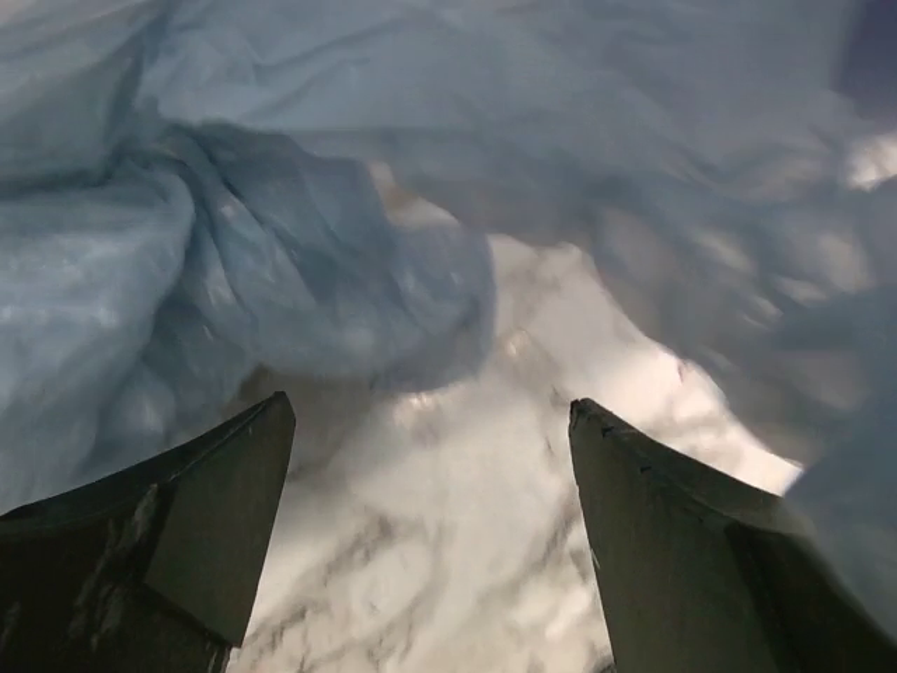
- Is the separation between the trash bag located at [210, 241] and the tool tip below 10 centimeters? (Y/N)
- Y
